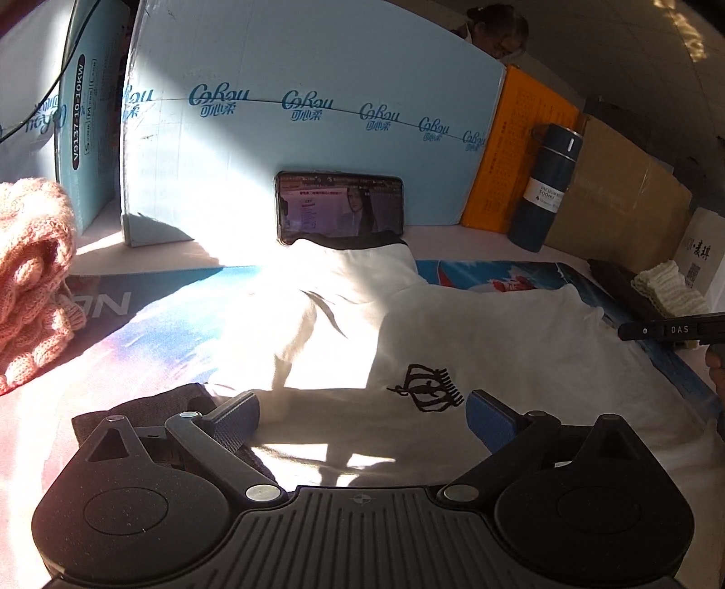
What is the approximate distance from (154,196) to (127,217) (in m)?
0.034

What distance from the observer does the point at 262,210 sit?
0.322m

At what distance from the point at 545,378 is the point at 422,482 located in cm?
13.6

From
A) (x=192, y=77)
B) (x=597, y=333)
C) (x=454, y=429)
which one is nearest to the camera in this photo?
(x=454, y=429)

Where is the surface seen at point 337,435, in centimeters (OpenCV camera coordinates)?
(-1.2, 5.9, 15.5)

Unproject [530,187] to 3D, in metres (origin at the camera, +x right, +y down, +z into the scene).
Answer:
(0.276, -0.207, 0.483)

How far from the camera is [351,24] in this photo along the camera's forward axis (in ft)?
0.797

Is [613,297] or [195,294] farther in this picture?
[613,297]

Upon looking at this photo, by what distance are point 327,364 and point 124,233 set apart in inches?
9.44

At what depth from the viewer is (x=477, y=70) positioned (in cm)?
35.3

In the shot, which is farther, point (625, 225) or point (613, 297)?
point (625, 225)

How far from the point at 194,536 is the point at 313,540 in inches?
0.86

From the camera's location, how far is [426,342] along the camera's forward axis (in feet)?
0.747

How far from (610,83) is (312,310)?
5.659 meters

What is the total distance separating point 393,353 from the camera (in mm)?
213

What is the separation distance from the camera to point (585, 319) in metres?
0.321

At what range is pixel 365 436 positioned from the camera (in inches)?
6.26

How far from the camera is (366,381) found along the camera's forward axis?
188 mm

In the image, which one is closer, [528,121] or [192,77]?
[192,77]

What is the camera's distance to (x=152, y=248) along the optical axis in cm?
27.3

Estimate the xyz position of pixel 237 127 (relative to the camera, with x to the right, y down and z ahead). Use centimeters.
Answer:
(-11.4, -16.7, 25.8)

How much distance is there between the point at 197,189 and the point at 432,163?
29.5 centimetres

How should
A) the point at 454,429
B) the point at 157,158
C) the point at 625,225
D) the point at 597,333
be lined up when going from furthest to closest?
1. the point at 625,225
2. the point at 597,333
3. the point at 157,158
4. the point at 454,429
